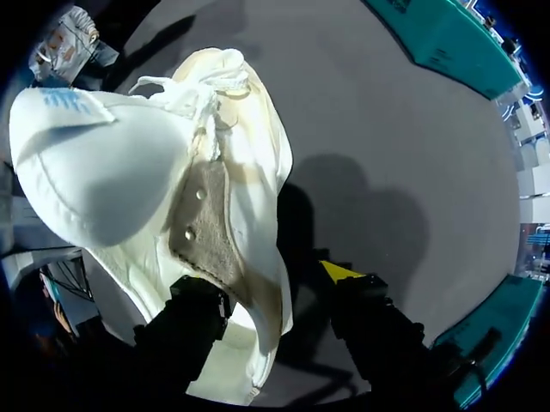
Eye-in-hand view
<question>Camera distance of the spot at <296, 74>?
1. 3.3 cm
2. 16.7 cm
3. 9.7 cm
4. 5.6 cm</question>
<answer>2. 16.7 cm</answer>
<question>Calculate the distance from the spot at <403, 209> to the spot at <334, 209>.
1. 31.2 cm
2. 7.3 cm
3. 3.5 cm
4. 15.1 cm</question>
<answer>2. 7.3 cm</answer>
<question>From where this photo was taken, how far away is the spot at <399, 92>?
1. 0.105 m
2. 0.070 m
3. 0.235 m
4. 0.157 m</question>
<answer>4. 0.157 m</answer>
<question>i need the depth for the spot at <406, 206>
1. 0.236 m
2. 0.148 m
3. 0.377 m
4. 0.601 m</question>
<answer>2. 0.148 m</answer>
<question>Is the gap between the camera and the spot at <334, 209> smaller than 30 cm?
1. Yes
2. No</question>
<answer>1. Yes</answer>
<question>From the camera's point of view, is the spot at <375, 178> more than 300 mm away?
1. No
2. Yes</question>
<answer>1. No</answer>
